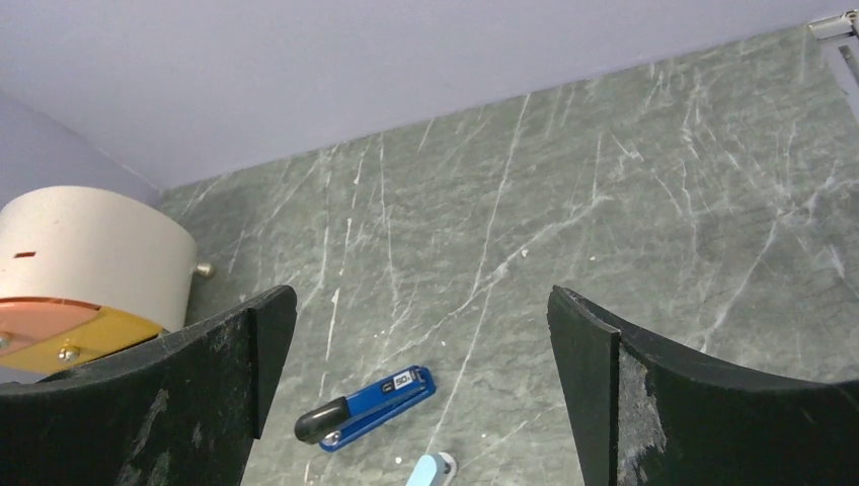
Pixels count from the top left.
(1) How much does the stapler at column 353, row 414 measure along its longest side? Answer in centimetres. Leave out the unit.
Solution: 15.0
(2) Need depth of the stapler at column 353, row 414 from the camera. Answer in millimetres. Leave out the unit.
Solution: 457
